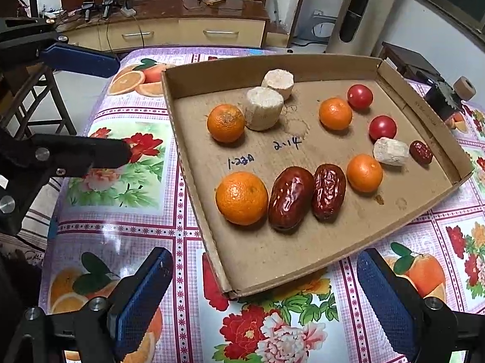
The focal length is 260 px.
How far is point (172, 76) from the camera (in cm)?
22.3
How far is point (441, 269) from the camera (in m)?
0.196
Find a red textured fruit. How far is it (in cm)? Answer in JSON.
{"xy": [381, 126], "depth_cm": 24.7}
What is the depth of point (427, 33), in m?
1.307
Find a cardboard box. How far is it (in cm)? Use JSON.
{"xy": [255, 258], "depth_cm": 17.4}
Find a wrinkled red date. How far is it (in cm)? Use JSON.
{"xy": [330, 177], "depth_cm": 19.4}
